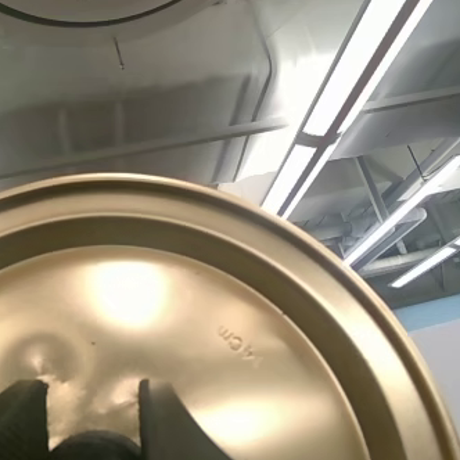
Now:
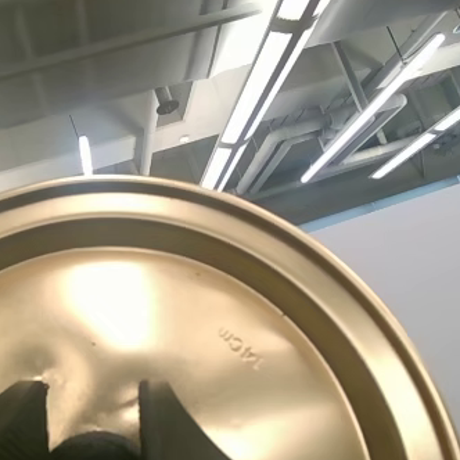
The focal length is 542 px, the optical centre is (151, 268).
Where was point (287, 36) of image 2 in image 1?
[312, 149]
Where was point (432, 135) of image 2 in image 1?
[453, 248]
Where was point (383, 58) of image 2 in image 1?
[403, 174]
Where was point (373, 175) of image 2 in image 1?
[393, 283]
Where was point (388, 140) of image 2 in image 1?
[408, 251]
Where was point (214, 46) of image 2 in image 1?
[241, 154]
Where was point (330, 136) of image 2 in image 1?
[350, 243]
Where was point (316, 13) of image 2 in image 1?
[340, 130]
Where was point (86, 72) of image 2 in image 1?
[118, 169]
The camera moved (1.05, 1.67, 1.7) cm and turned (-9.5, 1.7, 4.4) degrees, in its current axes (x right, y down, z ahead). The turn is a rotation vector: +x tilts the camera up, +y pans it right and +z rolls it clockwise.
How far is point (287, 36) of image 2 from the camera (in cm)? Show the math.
Same point in image 1: (312, 149)
Lens distortion: small
Corrected for the turn = (312, 149) rotated by (9.5, -1.7, -4.4) degrees = (289, 40)
Shift in y = 40 - 36 = 4 px, too small to triangulate
Estimated depth ≈ 230.7 cm
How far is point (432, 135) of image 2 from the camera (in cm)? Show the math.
Same point in image 1: (453, 248)
Lens distortion: small
Corrected for the turn = (453, 248) rotated by (9.5, -1.7, -4.4) degrees = (433, 135)
Shift in x = 433 - 432 = 1 px, too small to triangulate
Estimated depth ≈ 500.3 cm
